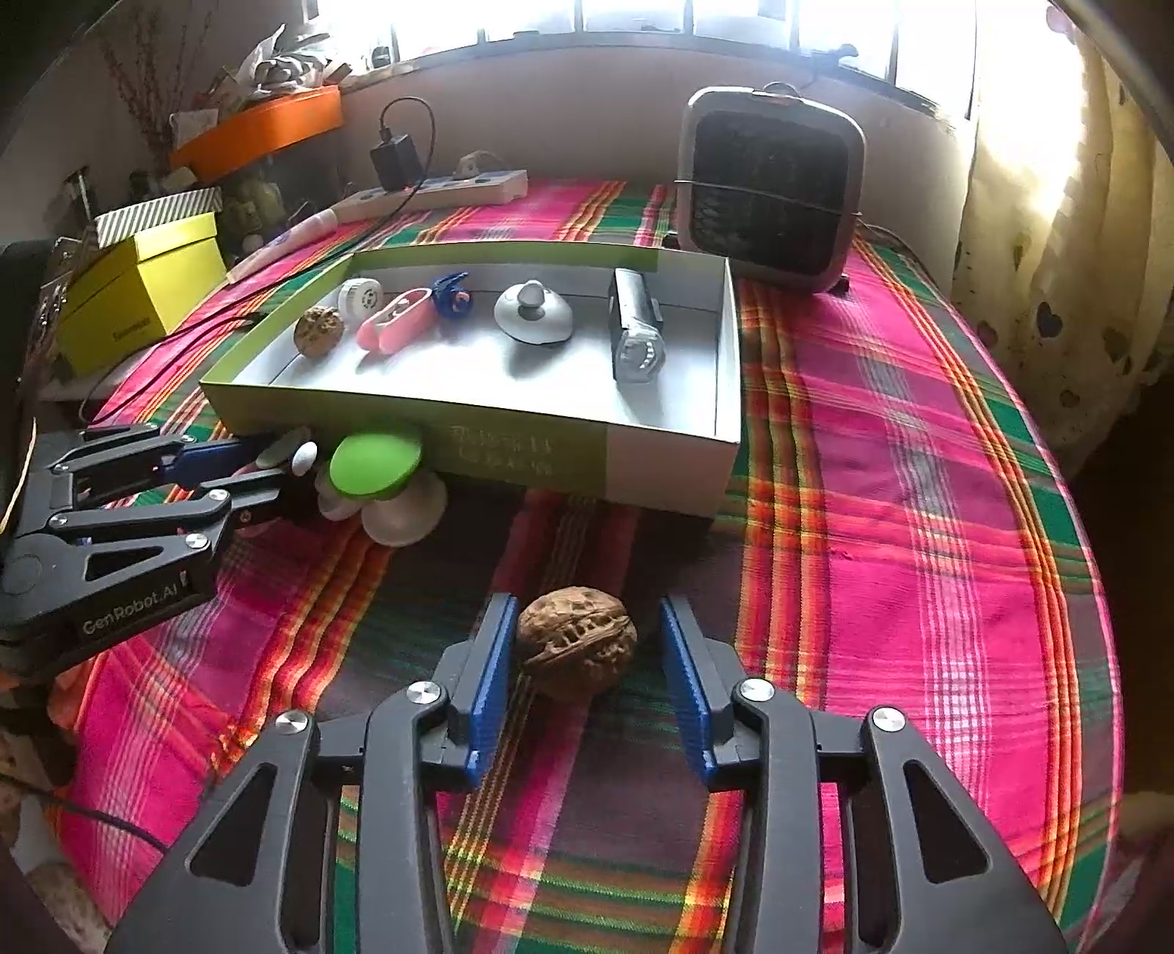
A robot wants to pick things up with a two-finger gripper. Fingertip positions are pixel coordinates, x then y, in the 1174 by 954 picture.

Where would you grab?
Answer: [[478, 336], [592, 326]]

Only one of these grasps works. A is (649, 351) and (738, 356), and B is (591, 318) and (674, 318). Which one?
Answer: B

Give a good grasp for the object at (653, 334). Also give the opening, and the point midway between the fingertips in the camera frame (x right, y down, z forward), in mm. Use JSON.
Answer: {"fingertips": [[591, 335], [679, 337]], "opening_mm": 42, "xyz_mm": [25, -75, 207]}

